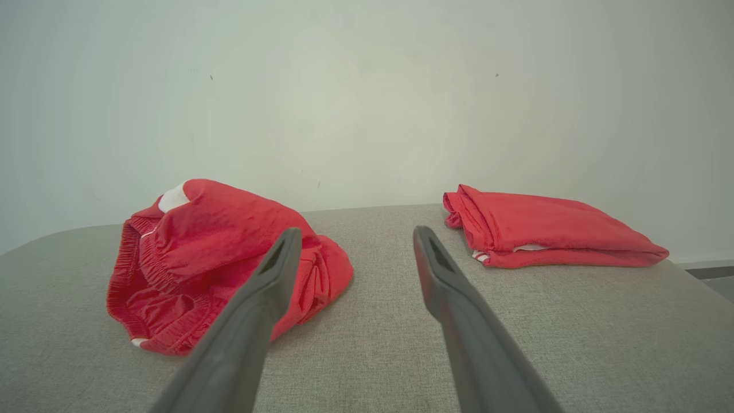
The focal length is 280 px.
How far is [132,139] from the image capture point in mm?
621

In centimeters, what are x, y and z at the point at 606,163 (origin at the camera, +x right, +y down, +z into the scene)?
(52.7, -14.2, 60.2)

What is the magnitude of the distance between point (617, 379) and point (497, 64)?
1.821 ft

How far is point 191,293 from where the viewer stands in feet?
0.833

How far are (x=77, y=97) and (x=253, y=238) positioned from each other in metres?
0.724

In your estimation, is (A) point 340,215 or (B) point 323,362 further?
(A) point 340,215

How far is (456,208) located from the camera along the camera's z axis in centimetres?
38.8

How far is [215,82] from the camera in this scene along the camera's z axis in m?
0.568

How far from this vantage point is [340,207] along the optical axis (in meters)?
0.672

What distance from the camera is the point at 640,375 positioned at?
7.55 inches

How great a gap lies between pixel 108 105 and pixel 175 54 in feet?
0.686

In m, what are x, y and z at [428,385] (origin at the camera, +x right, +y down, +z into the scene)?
(0.043, 0.114, 0.200)

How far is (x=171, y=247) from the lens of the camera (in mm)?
223

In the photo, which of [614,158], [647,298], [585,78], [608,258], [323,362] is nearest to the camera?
[323,362]

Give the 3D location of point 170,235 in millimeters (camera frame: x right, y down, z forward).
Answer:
(-164, 7, 226)

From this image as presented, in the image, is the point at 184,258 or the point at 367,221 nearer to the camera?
the point at 184,258

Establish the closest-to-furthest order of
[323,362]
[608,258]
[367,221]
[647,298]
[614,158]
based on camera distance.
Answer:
1. [323,362]
2. [647,298]
3. [608,258]
4. [367,221]
5. [614,158]

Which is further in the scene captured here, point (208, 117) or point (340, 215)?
point (208, 117)

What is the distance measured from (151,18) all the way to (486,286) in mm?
762

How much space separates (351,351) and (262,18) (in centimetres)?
60.9

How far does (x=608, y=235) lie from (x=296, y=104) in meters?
0.567

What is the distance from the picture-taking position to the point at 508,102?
564 mm

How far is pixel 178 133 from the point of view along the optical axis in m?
0.613
